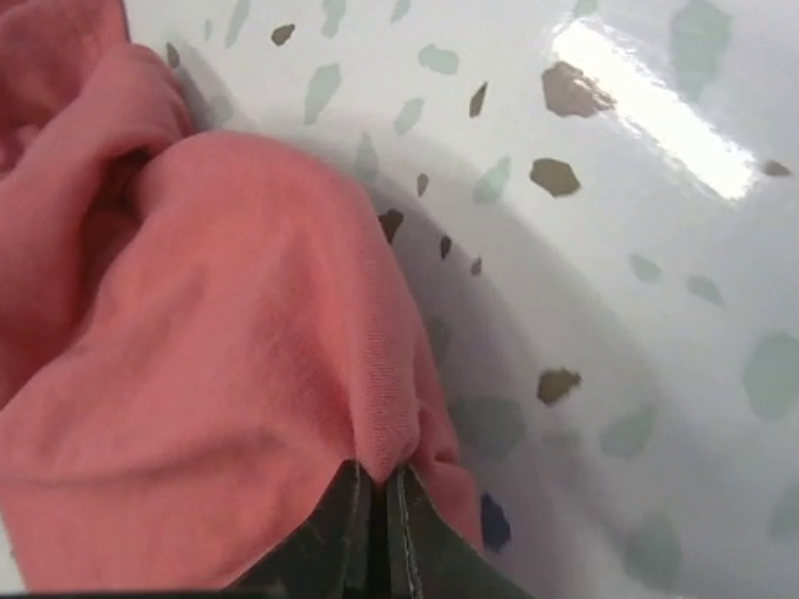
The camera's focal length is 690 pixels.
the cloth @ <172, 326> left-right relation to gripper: left
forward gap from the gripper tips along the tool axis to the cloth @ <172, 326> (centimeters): 6.5
